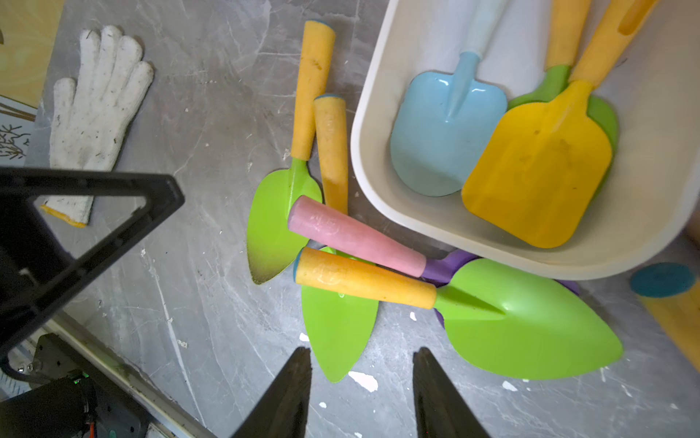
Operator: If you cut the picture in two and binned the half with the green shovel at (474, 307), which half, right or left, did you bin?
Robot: right
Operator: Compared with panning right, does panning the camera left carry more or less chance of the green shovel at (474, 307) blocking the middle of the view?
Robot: less
